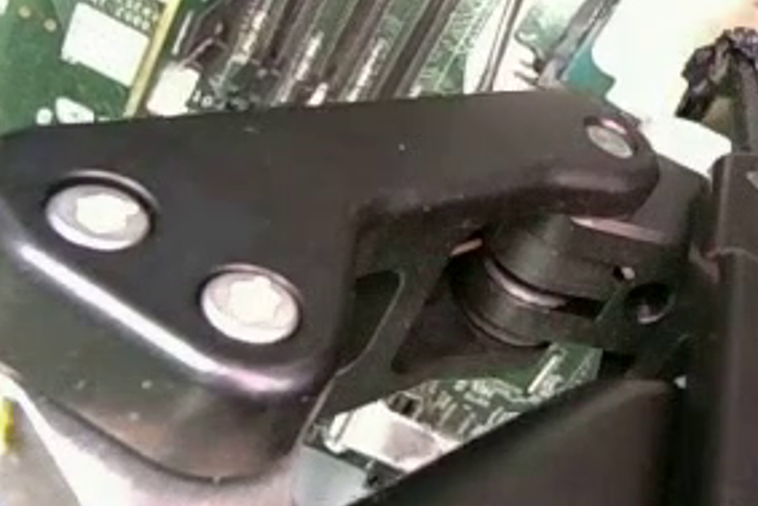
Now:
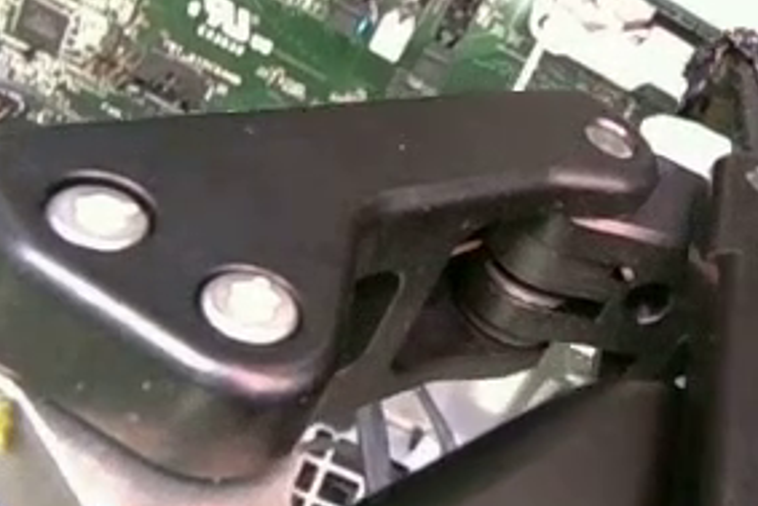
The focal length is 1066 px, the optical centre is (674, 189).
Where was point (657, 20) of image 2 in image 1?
hidden
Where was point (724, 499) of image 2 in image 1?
on the gripper
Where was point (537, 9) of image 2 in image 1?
hidden
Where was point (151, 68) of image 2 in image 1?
out of view
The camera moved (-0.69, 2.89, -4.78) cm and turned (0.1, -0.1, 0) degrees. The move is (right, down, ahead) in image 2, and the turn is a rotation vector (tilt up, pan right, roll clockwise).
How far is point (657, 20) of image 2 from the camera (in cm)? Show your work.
In image 1: hidden, so can't triangulate
Depth by eye ≈ 24.1 cm
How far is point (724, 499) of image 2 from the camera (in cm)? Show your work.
In image 1: it moves with the camera, so can't triangulate
Depth by eye ≈ 7.1 cm
